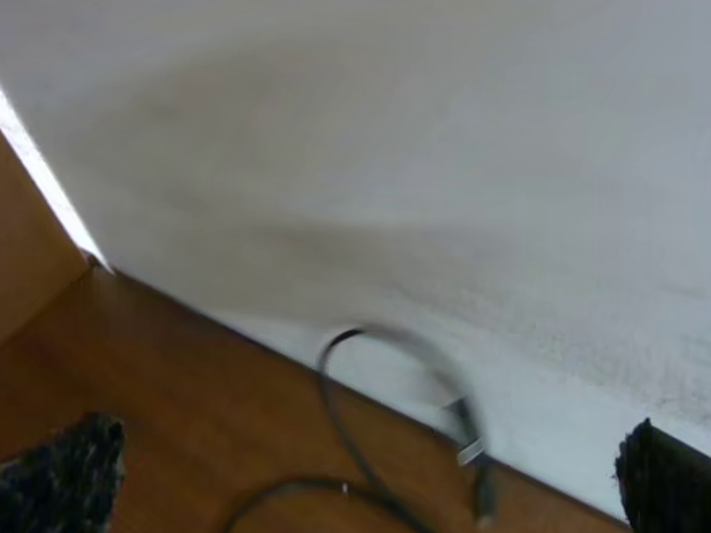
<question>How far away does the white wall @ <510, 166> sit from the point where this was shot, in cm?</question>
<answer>17.3 cm</answer>
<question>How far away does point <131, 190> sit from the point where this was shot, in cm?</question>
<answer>32.6 cm</answer>
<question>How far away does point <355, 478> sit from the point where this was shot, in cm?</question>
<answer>32.2 cm</answer>
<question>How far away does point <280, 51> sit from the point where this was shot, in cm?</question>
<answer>19.1 cm</answer>
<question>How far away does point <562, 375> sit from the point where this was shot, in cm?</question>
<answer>23.4 cm</answer>
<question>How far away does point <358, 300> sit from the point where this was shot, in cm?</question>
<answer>27.9 cm</answer>
